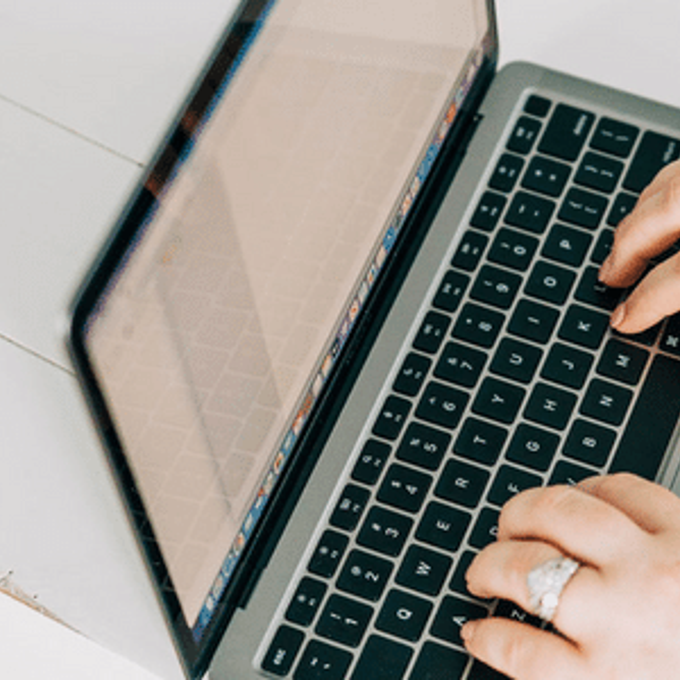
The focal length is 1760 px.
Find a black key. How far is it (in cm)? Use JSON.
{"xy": [653, 418], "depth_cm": 73.4}
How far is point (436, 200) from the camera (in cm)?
77.9
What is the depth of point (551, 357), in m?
0.746
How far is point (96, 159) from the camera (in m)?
0.814
